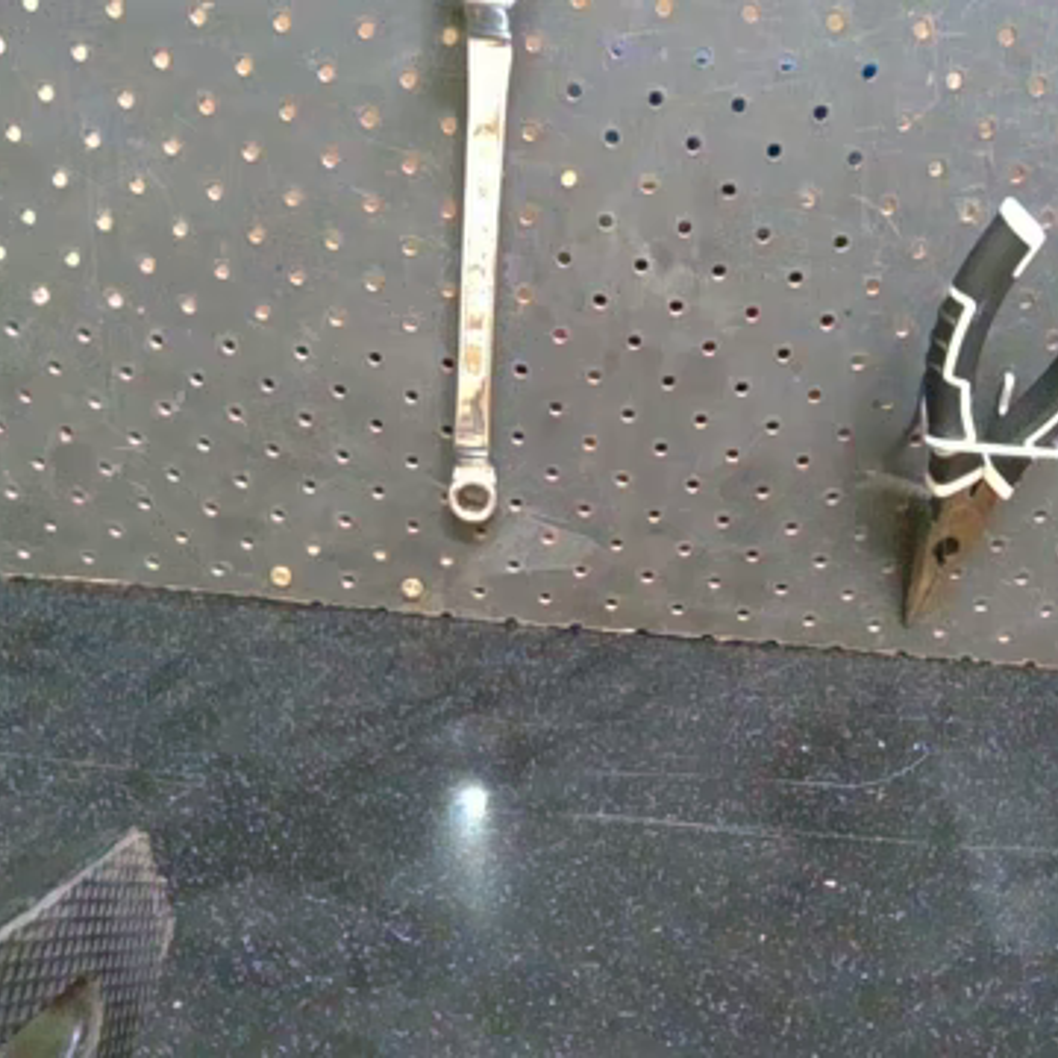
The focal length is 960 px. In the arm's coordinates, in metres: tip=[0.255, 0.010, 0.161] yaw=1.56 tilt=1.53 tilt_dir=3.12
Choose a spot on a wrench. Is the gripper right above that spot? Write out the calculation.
Wrench: pixel (474, 265)
Spot straight below the gripper: below the picture
Error right in the picture: about -0.056 m
Error up in the picture: about 0.249 m
Picture right, in the arm's axes = (cos(yaw), sin(yaw)) = (cos(1.56), sin(1.56)) = (0.011, 1.000)
Picture up, in the arm's axes = (-sin(yaw), cos(yaw)) = (-1.000, 0.011)
Move = error right * picture right + error up * picture up = -0.056 * (0.011, 1.000) + 0.249 * (-1.000, 0.011) = (-0.250, -0.053) m
Goal = tip + move = (0.255, 0.010) + (-0.250, -0.053) = (0.005, -0.043) m
Length of the move = sqrt((-0.250)^2 + (-0.053)^2) = 0.256 m
Lined up (within 0.02 m)? 0.256 >= 0.02, so no
